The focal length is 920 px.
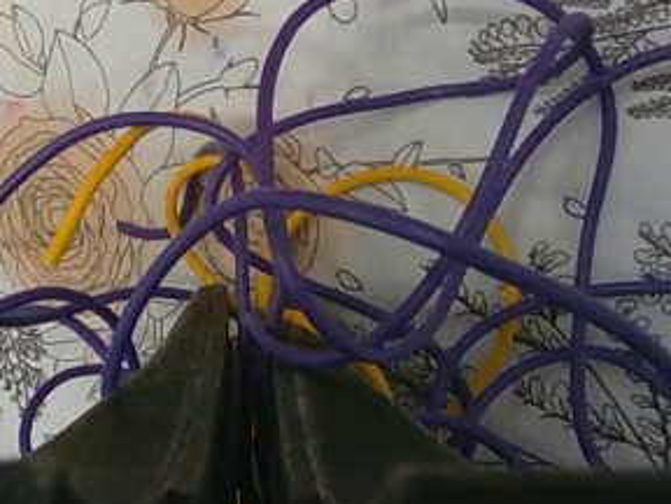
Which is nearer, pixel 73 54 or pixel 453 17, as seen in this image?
pixel 453 17

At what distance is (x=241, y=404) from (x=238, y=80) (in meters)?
0.06

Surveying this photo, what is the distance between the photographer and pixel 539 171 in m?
0.13

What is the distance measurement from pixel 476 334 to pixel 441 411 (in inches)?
0.53

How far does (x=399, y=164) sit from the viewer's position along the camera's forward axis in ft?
0.46

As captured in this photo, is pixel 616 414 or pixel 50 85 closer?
pixel 616 414

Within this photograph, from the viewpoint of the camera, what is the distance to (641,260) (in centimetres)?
12.8

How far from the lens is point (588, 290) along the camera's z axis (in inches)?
5.18

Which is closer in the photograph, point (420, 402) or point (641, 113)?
point (641, 113)

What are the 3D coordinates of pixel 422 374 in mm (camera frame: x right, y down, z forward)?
(13, 18, 142)

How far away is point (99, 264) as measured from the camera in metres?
0.17

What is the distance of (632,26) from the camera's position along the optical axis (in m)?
0.12

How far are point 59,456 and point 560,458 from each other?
8.4 cm

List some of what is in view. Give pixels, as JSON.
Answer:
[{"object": "cables", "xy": [448, 204]}]

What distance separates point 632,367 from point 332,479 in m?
0.07

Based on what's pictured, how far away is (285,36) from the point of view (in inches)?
5.47

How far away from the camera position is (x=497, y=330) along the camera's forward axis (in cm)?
13.8

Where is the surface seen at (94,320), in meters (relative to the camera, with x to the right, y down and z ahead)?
(-0.046, 0.013, 0.173)
